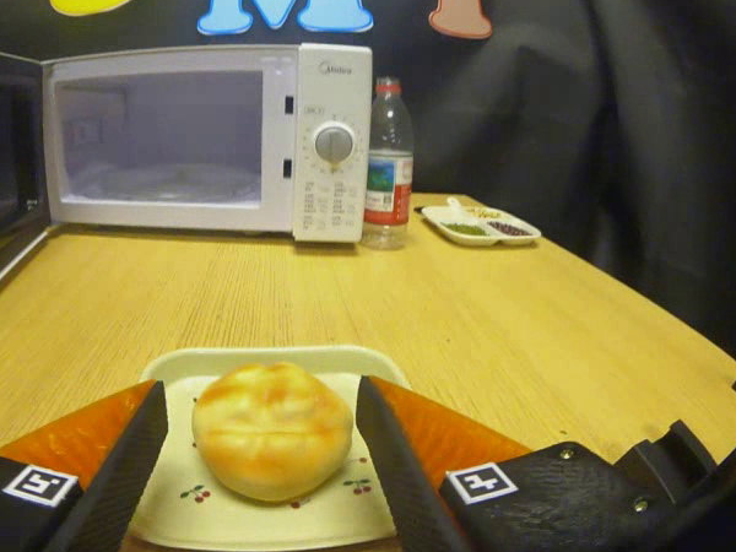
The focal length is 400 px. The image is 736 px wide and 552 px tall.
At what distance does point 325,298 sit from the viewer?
335 millimetres

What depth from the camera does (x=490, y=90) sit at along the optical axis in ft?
2.33

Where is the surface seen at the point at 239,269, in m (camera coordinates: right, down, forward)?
(-0.121, -0.006, 0.370)

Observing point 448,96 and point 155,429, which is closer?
point 155,429

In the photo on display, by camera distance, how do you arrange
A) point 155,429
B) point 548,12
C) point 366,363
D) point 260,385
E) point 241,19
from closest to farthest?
point 155,429 < point 260,385 < point 366,363 < point 241,19 < point 548,12

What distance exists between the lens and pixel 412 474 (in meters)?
0.09

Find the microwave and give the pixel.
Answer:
(206, 139)

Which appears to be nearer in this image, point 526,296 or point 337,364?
point 337,364

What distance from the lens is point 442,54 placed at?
67.2 centimetres

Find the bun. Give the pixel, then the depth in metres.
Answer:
(274, 429), 0.138 metres

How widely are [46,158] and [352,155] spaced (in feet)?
1.16

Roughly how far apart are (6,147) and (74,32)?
22.05 inches

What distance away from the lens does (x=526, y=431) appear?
20.5 centimetres

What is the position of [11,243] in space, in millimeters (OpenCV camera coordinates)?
(-334, -25, 271)

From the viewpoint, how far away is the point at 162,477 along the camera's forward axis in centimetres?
14.1

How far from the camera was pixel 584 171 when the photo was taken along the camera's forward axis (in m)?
0.76

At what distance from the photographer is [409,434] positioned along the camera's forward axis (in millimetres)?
115

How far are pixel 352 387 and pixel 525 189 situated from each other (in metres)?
0.71

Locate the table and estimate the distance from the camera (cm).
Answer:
[231,299], 31.1 cm
